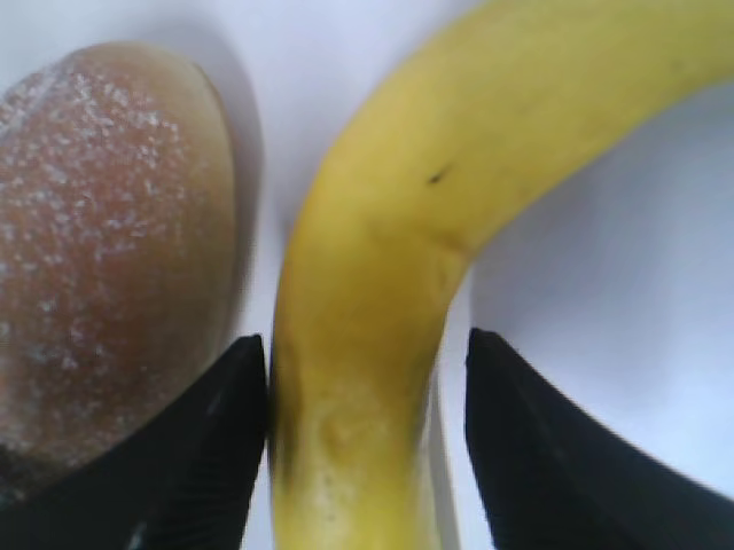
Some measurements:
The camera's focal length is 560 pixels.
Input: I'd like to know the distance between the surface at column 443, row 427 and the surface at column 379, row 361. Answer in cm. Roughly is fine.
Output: 5 centimetres
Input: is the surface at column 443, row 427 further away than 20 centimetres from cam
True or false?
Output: false
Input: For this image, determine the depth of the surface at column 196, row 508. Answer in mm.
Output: 75 millimetres
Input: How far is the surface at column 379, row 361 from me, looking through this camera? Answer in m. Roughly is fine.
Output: 0.10 metres
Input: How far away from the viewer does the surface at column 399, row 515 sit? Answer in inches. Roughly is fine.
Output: 4 inches
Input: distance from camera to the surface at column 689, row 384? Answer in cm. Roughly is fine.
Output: 12 centimetres
